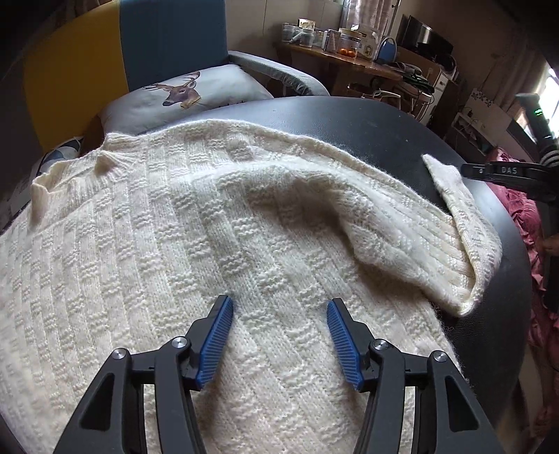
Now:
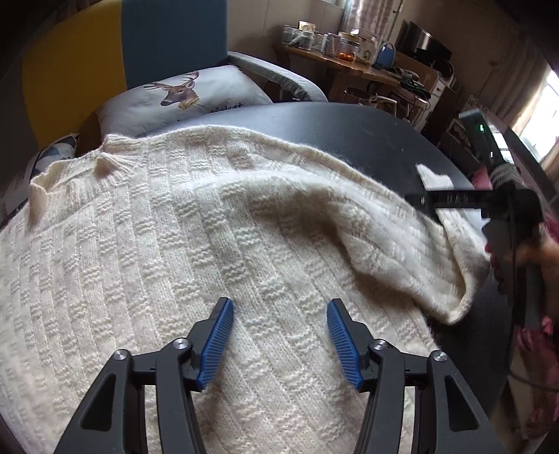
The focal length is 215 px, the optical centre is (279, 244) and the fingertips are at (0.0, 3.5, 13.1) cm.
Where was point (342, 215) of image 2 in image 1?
[343, 203]
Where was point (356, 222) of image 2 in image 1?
[358, 210]
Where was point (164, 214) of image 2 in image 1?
[161, 207]
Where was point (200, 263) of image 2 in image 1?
[197, 255]
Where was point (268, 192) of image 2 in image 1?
[266, 182]
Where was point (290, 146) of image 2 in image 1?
[290, 137]
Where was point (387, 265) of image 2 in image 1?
[392, 255]
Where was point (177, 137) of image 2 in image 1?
[176, 133]
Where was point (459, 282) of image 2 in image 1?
[469, 272]
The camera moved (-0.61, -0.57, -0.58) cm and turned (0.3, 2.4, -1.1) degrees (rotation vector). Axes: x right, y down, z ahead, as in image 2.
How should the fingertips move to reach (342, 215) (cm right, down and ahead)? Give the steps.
In image 1: (343, 203)
Lens distortion: small
With the camera's turn undone = (343, 203) rotated by (-0.3, -2.4, 1.1) degrees = (334, 206)
Shift in y = 206 - 215 = -9 px, too small to triangulate
Depth ~ 14.0 cm
Right of the camera ~ 4.3 cm
Down from the camera ~ -1.9 cm
From the fingertips = (right, down, depth) - fingertips = (4.3, -1.9, 14.0) - (0.0, 3.5, 13.1) = (4.3, -5.4, 0.9) cm
Would the fingertips close on that exact spot? no
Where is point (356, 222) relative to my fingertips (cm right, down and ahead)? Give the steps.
In image 1: (358, 210)
Lens distortion: small
With the camera's turn undone = (358, 210) rotated by (-0.3, -2.4, 1.1) degrees = (348, 213)
Shift in y = 213 - 222 = -9 px, too small to triangulate
Depth ~ 13.6 cm
Right of the camera ~ 5.2 cm
Down from the camera ~ -1.5 cm
From the fingertips = (right, down, depth) - fingertips = (5.2, -1.5, 13.6) - (0.0, 3.5, 13.1) = (5.2, -5.0, 0.5) cm
Would the fingertips close on that exact spot? no
